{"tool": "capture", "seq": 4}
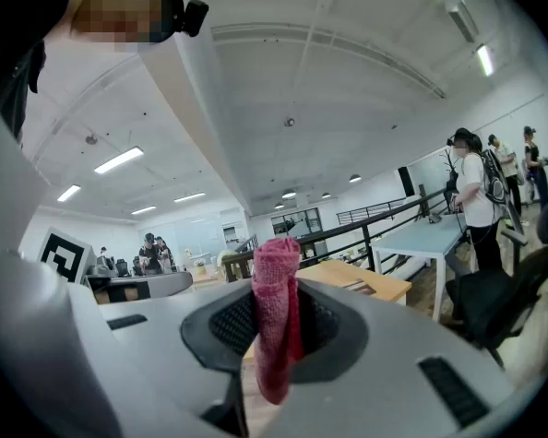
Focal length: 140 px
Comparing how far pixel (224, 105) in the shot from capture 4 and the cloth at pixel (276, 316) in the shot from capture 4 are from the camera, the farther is pixel (224, 105) in the shot from capture 4.
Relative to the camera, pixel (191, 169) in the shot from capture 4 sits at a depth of 4.20 metres.
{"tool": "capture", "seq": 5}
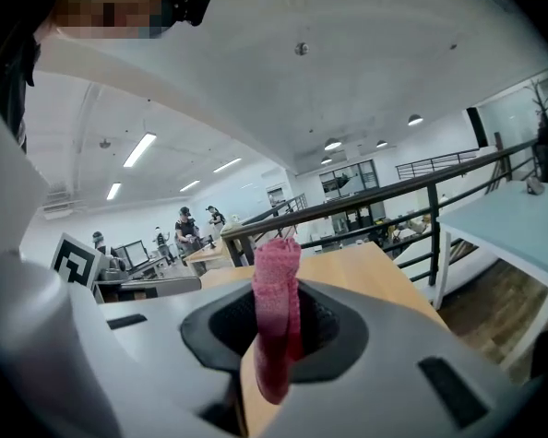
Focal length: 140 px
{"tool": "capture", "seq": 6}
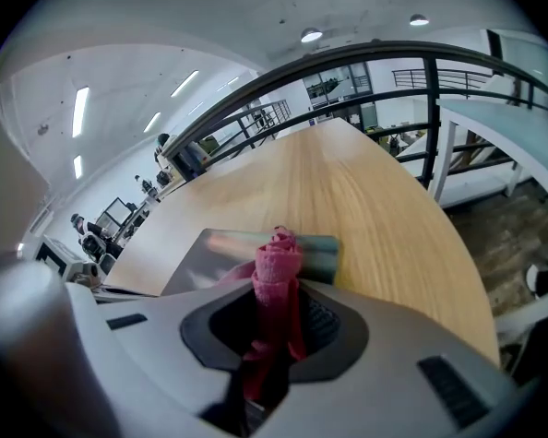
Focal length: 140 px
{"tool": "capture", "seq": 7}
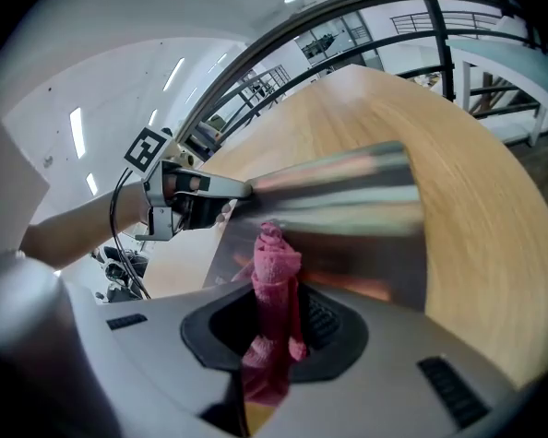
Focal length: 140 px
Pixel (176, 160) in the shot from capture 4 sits 3.44 metres from the camera.
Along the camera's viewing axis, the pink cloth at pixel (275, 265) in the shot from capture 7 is 0.08 metres out.
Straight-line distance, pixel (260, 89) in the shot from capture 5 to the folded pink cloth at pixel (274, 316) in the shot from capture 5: 3.53 metres.
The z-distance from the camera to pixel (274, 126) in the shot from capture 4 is 2.94 metres.
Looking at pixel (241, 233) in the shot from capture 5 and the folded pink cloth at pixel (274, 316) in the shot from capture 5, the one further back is pixel (241, 233) in the shot from capture 5.
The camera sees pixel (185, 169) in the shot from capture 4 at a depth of 4.09 metres.
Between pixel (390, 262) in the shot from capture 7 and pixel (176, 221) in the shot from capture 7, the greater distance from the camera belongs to pixel (176, 221) in the shot from capture 7.
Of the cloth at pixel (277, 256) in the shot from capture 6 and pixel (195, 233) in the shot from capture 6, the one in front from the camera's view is the cloth at pixel (277, 256) in the shot from capture 6.
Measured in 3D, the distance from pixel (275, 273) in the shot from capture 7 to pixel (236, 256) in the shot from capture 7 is 0.11 metres.
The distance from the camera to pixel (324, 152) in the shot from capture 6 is 0.26 metres.
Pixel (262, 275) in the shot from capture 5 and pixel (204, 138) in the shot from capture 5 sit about 4.93 metres from each other.
